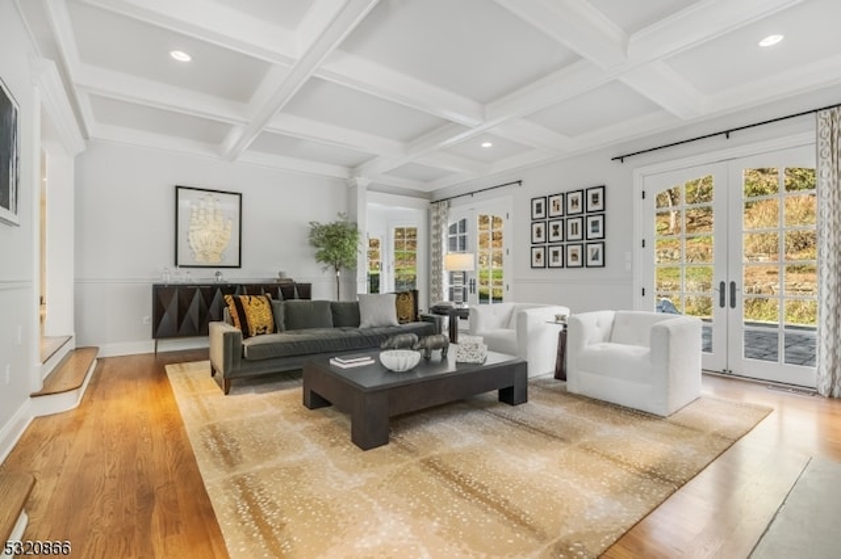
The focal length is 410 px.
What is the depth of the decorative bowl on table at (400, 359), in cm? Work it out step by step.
Edges: (378, 359), (420, 359)
Actual size ~ 28.8 cm
Size in the image = 420 - 378 = 42 px
Distance from the camera = focal length * actual size / size in the image = 410 * 28.8 / 42 = 281.1 cm
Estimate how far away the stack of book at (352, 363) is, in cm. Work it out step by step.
Edges: (329, 363), (375, 362)
Actual size ~ 34.9 cm
Size in the image = sqrt((375 - 329)**2 + (363 - 362)**2) = 46 px
Distance from the camera = focal length * actual size / size in the image = 410 * 34.9 / 46 = 311.1 cm
